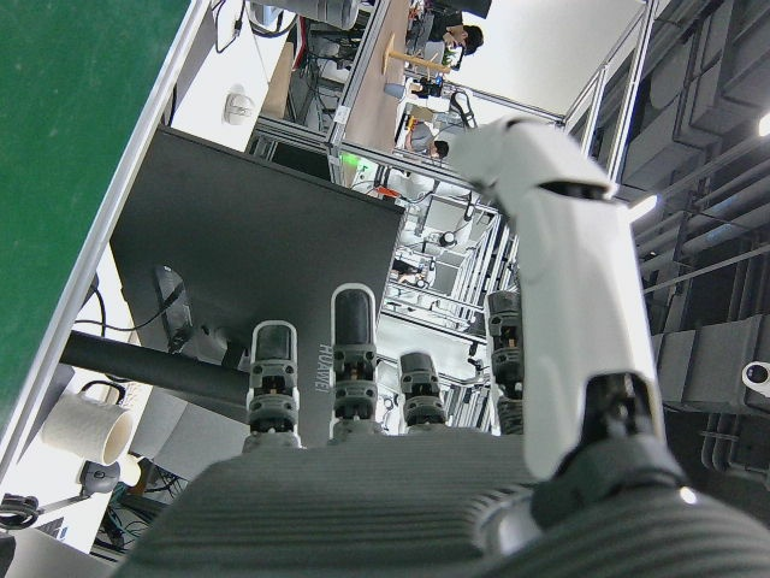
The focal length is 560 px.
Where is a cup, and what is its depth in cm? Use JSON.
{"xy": [89, 428], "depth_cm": 78.8}
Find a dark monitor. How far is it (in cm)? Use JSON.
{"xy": [260, 237], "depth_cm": 55.1}
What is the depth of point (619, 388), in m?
0.088
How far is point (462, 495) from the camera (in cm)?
9.9
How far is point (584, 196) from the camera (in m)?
0.103
